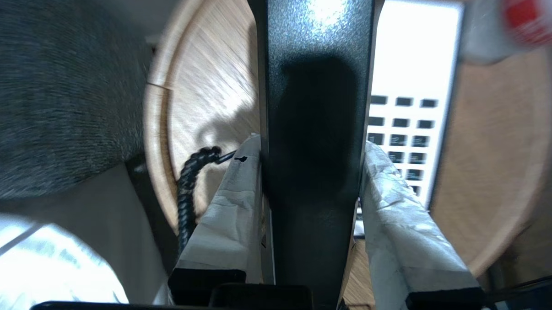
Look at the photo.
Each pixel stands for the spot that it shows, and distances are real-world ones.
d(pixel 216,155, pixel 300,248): 7 inches
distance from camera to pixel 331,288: 6 inches
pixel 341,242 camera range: 6 inches
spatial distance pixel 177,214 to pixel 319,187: 8 inches
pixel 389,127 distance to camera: 10 inches
